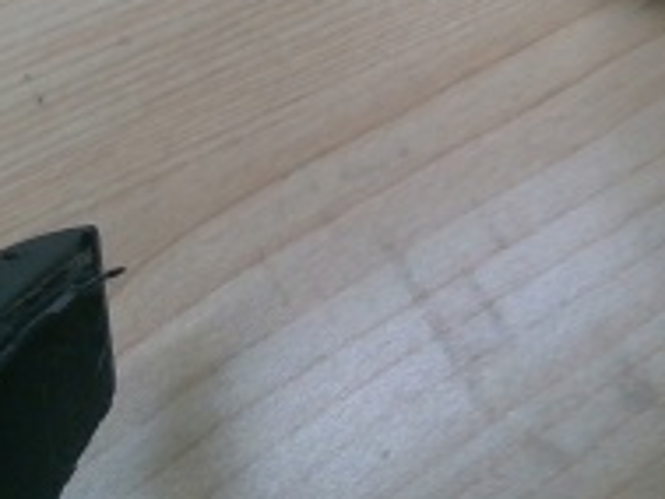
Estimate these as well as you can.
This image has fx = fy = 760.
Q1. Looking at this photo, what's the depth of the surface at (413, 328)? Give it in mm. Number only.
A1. 120

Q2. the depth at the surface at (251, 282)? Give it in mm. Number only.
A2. 124

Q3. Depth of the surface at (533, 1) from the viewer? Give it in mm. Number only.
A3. 141

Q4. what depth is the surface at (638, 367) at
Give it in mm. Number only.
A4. 115

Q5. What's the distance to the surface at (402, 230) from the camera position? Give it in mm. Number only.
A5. 126

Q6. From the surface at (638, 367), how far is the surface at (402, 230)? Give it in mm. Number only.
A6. 42

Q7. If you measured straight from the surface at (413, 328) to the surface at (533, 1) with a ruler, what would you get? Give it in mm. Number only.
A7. 68

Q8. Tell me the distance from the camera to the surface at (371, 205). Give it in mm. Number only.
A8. 128

